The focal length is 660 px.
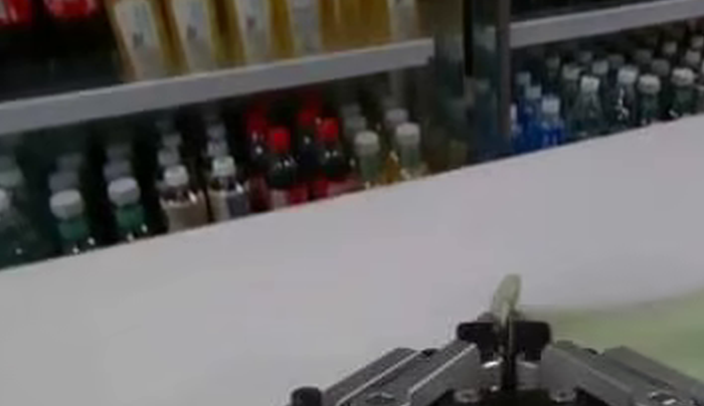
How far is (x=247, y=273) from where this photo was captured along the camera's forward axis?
41.3 centimetres

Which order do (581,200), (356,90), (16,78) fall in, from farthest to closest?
(356,90)
(16,78)
(581,200)

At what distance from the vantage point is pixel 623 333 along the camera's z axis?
311 mm

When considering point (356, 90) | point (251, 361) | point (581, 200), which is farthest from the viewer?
point (356, 90)

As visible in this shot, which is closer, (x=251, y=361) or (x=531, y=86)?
(x=251, y=361)

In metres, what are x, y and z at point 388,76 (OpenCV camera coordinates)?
(0.070, -0.230, 1.192)

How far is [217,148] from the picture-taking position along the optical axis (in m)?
1.072

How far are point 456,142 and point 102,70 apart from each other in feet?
1.689

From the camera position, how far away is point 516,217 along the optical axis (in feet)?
1.420

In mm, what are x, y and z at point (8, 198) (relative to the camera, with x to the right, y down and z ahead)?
(-461, -9, 984)

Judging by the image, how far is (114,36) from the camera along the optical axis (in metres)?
0.918

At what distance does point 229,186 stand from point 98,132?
0.277m

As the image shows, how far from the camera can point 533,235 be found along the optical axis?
16.35 inches

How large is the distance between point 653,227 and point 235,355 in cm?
26.8

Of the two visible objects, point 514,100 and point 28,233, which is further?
point 514,100

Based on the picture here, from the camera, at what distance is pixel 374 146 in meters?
1.052

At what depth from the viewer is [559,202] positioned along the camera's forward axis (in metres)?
0.444

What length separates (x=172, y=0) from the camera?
900 millimetres

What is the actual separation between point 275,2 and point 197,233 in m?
0.578

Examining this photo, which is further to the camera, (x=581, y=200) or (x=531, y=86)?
(x=531, y=86)

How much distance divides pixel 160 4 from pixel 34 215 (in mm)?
353

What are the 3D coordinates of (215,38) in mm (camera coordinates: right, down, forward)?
(-183, -227, 937)

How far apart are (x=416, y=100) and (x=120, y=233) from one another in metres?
0.522
